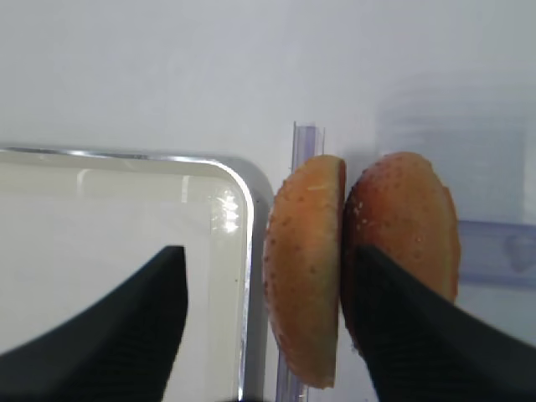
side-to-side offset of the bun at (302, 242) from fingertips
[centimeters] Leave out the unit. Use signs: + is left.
-1
